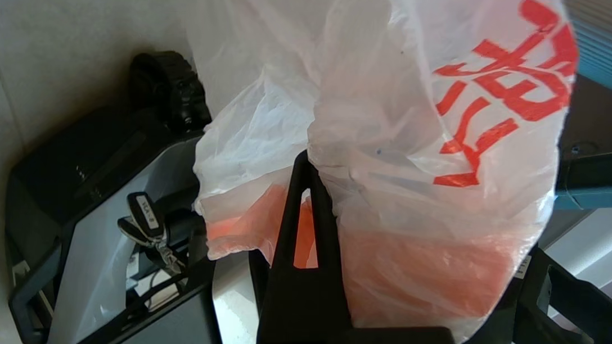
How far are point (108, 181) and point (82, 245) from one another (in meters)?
0.093

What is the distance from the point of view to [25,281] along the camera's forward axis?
0.451 meters

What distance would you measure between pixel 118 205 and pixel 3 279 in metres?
0.443

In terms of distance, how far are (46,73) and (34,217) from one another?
0.208 meters

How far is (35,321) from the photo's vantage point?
1.649 ft

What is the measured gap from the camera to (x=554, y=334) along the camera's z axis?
0.294 meters

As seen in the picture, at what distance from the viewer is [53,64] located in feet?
1.684

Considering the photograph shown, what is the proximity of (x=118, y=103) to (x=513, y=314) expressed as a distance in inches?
24.93

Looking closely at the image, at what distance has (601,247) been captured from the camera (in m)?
0.709

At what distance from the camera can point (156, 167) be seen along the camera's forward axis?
0.438 m

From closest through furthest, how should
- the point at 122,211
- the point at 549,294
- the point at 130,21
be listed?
the point at 549,294
the point at 122,211
the point at 130,21

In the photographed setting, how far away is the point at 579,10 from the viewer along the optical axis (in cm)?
71.0

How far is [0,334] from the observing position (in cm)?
72.6

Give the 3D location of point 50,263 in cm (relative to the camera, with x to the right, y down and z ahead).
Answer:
(-32.6, 11.7, 44.9)

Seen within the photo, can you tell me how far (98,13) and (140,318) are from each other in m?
0.444

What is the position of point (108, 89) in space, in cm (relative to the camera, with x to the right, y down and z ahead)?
(-32.9, -13.8, 59.4)

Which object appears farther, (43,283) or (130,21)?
(130,21)

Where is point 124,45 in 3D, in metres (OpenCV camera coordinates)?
(-0.291, -0.203, 0.572)

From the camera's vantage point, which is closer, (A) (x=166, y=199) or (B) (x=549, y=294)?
(B) (x=549, y=294)

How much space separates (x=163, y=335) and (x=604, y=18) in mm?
885

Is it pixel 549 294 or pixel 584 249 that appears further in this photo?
pixel 584 249

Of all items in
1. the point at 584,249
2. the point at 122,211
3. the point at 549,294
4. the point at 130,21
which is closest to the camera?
the point at 549,294

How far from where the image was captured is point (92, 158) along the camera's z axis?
0.453m
